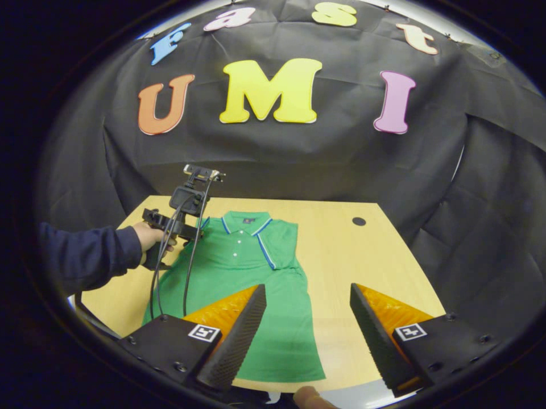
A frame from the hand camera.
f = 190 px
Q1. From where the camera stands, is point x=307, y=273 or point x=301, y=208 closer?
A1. point x=307, y=273

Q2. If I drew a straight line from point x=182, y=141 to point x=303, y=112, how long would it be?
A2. 49 centimeters

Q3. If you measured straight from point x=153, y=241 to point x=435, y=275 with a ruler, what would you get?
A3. 119 centimeters

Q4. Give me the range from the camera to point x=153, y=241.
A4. 29 centimeters

